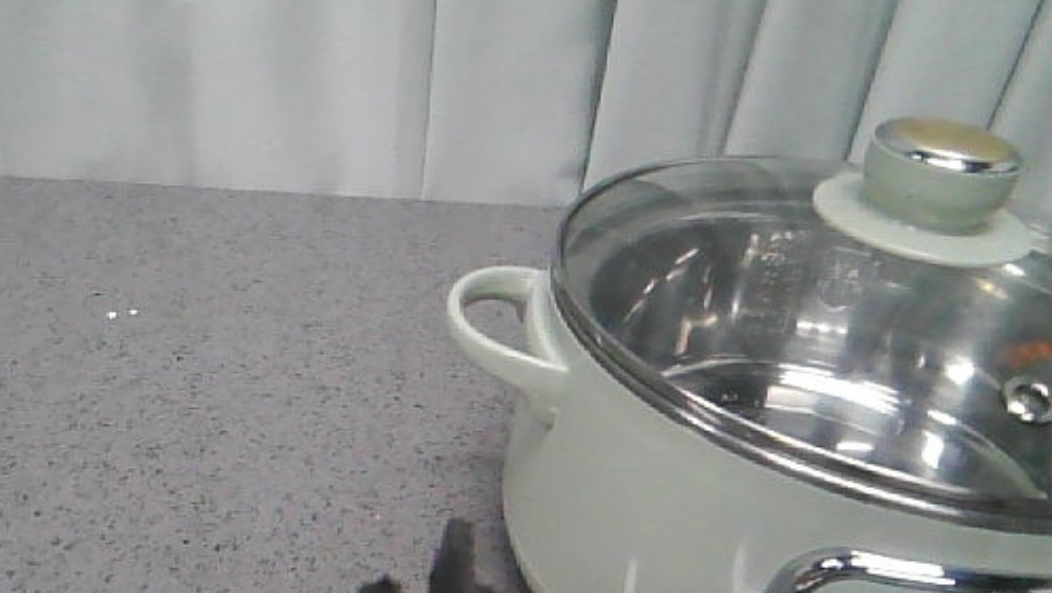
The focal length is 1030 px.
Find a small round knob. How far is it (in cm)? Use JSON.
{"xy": [934, 174], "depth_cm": 32.0}
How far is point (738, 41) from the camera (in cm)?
69.2
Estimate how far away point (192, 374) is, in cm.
53.7
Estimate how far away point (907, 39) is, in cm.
70.1
